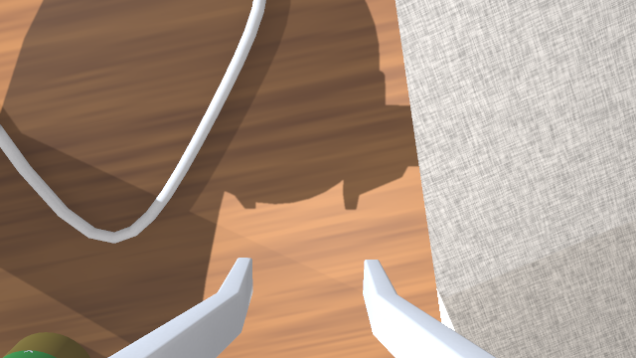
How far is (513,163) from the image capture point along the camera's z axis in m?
1.07

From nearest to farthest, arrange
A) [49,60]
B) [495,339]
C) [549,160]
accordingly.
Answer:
[49,60], [549,160], [495,339]

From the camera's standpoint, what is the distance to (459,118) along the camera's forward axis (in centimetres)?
103.9

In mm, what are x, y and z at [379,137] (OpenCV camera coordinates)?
(29, -20, 206)

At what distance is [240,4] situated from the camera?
18.9 centimetres

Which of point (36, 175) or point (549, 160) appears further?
point (549, 160)

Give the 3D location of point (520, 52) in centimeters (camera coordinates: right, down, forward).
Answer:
(47.3, -29.6, 100.2)

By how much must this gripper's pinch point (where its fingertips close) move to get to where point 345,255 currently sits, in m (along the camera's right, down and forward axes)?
(0.018, 0.003, 0.063)

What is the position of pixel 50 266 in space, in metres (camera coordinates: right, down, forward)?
(-0.136, 0.044, 0.218)

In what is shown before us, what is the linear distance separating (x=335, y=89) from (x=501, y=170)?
0.99 m

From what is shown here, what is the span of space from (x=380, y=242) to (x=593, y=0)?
1.06 meters

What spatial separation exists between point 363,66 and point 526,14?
96.3cm

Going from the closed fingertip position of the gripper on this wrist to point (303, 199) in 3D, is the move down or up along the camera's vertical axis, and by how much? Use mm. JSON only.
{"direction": "up", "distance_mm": 26}

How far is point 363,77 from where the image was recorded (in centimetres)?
19.8

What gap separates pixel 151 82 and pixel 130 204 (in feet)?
0.20

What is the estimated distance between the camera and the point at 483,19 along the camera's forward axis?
0.98 metres

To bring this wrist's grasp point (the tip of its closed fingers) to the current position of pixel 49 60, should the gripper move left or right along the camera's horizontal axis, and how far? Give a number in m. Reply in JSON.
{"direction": "left", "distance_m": 0.117}

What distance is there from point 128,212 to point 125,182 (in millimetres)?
15

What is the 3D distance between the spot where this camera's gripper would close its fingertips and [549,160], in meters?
1.09

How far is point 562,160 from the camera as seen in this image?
1.07 metres

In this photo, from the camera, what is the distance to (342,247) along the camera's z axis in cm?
22.0

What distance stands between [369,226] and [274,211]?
0.05 m

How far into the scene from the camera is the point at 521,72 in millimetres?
1014

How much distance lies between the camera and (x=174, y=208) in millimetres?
212

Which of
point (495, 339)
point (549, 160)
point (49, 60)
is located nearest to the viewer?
point (49, 60)

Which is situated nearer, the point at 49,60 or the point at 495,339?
the point at 49,60

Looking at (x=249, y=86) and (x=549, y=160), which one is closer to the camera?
(x=249, y=86)
